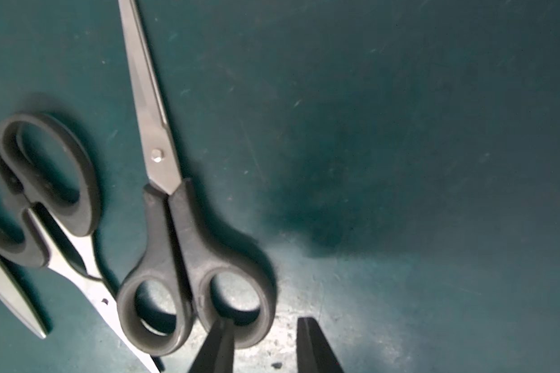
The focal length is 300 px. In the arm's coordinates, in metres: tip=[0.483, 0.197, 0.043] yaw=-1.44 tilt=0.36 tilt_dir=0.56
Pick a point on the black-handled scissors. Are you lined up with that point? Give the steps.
Black-handled scissors: pixel (207, 259)
Spot straight below the gripper: (253, 342)
Gap right in the image ~ -0.021 m
Gap up in the image ~ 0.014 m
Image right, in the arm's axes = (cos(yaw), sin(yaw)) = (cos(-1.44), sin(-1.44)) = (0.130, -0.991)
Image up, in the arm's axes = (-sin(yaw), cos(yaw)) = (0.991, 0.130)
Move = gap right * image right + gap up * image up = -0.021 * (0.130, -0.991) + 0.014 * (0.991, 0.130) = (0.011, 0.023) m
Goal = tip + move = (0.483, 0.197) + (0.011, 0.023) = (0.494, 0.220) m
Length of the move = sqrt(0.011**2 + 0.023**2) = 0.025 m
Lined up (within 0.02 m)? 0.025 >= 0.02, so no
